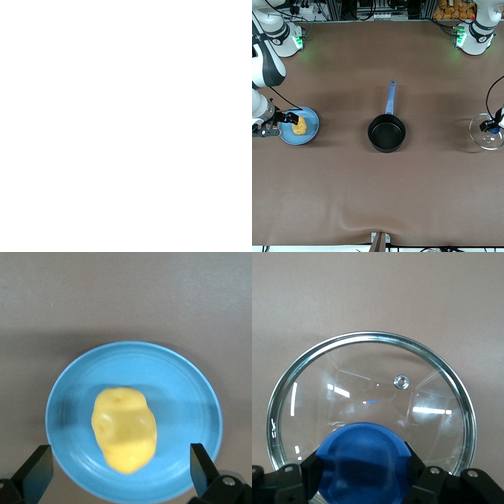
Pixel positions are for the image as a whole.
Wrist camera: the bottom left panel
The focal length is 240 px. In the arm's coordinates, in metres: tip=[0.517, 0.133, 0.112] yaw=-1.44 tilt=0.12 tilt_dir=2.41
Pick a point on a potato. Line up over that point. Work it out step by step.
Potato: pixel (124, 427)
Spot straight below the gripper: (130, 414)
Gap right in the picture ~ -0.007 m
Gap up in the picture ~ -0.011 m
Picture right, in the arm's axes = (cos(yaw), sin(yaw)) = (cos(-1.44), sin(-1.44)) = (0.130, -0.991)
Picture up, in the arm's axes = (-sin(yaw), cos(yaw)) = (0.991, 0.130)
Move = gap right * picture right + gap up * picture up = -0.007 * (0.130, -0.991) + (-0.011) * (0.991, 0.130) = (-0.012, 0.006) m
Target = tip + move = (0.517, 0.133) + (-0.012, 0.006) = (0.505, 0.139) m
Length of the move = sqrt((-0.012)**2 + 0.006**2) = 0.013 m
Lined up before moving (within 0.02 m)? 0.013 < 0.02, so yes
